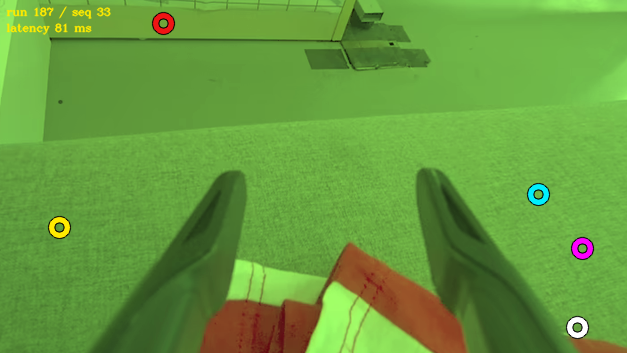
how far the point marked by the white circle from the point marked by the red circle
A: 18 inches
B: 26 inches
B
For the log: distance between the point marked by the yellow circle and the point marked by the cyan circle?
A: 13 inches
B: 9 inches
B
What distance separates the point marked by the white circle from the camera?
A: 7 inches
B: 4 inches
A
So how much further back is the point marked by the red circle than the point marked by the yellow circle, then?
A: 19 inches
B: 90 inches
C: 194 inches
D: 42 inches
A
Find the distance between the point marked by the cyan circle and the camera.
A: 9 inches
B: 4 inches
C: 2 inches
A
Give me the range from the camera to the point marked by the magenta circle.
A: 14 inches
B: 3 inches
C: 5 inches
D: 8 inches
D
